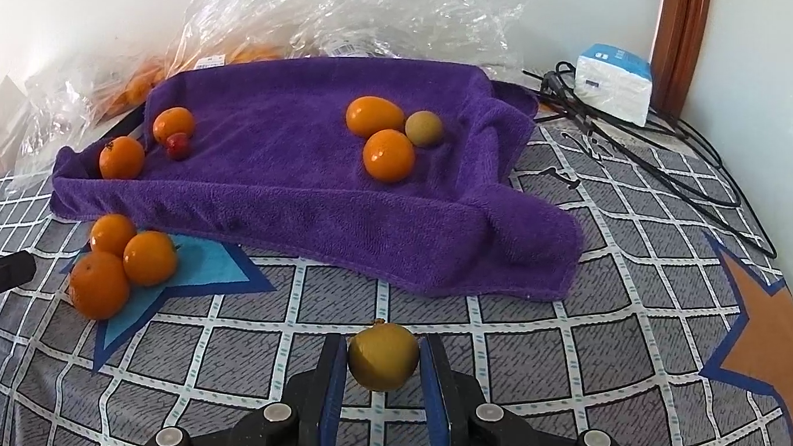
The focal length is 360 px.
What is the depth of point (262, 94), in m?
0.32
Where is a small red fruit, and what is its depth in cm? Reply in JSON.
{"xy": [177, 145], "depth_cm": 24.3}
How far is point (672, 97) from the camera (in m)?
0.37
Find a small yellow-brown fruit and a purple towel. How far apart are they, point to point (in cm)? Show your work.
Small yellow-brown fruit: at (384, 352), depth ≈ 11.4 cm
Purple towel: at (274, 173), depth ≈ 23.2 cm
Gap in the image plane ≈ 11.4 cm
Depth gap = 23.2 − 11.4 = 11.8 cm
Distance = √(gap in the image plane² + depth gap²) = √(11.4² + 11.8²) = 16.4 cm
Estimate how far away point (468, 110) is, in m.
0.24
